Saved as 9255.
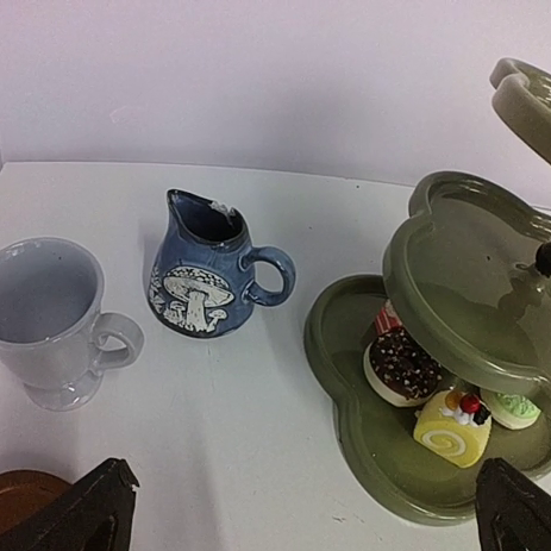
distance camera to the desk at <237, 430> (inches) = 10.7
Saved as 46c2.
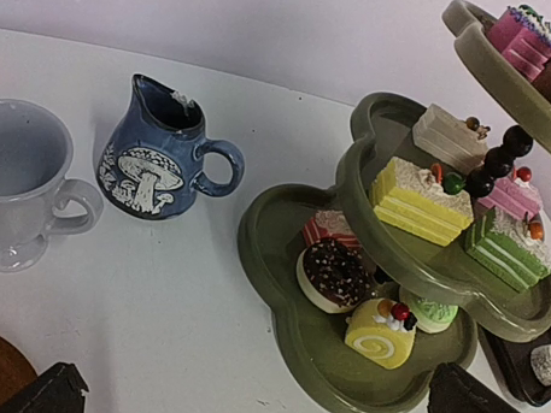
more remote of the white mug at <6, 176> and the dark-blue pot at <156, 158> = dark-blue pot
